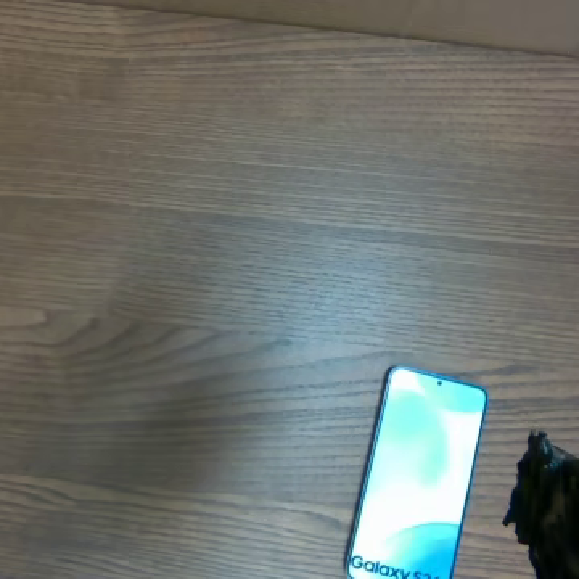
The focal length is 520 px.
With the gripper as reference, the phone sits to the right.
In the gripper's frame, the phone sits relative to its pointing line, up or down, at 23 cm down.
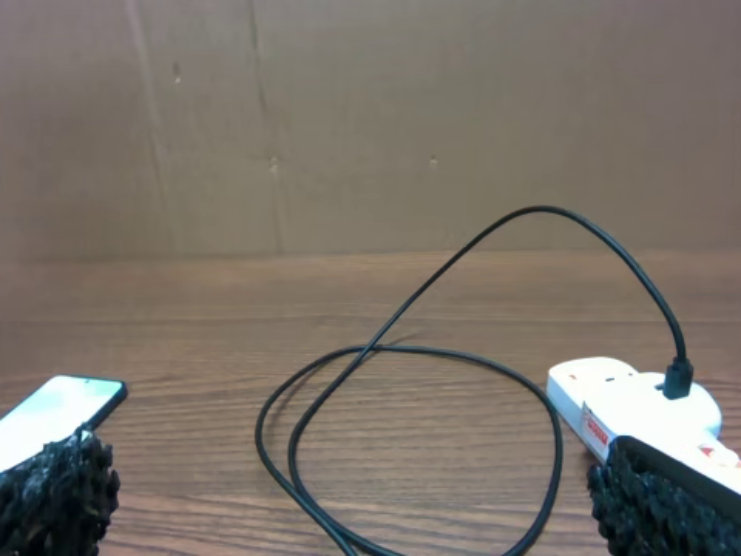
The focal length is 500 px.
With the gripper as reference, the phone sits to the left.
